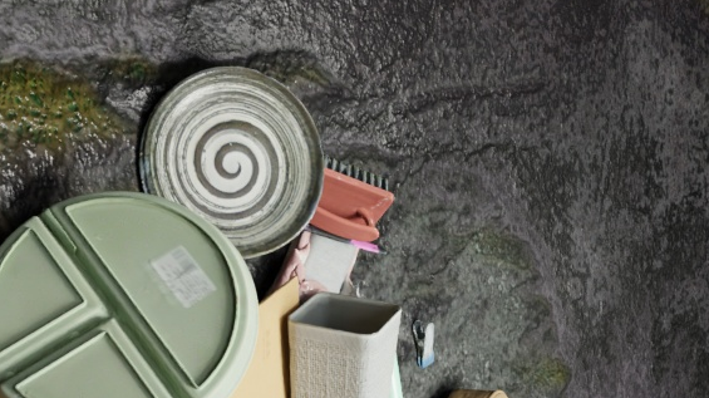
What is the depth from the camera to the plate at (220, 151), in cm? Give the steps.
Edge pixels: (157, 103), (316, 209)
Physical size parallel to the image plane ≈ 17.9 cm
Apparent size = √((316 - 157)² + (209 - 103)²) = 191 px
Focal length ≈ 1150 px
Distance = focal length × physical size / apparent size = 1150 × 17.9 / 191 = 107.8 cm
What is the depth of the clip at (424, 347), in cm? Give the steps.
Edge pixels: (423, 322), (423, 368)
Physical size parallel to the image plane ≈ 5.4 cm
Apparent size = 368 - 322 = 46 px
Distance = focal length × physical size / apparent size = 1150 × 5.4 / 46 = 135.0 cm
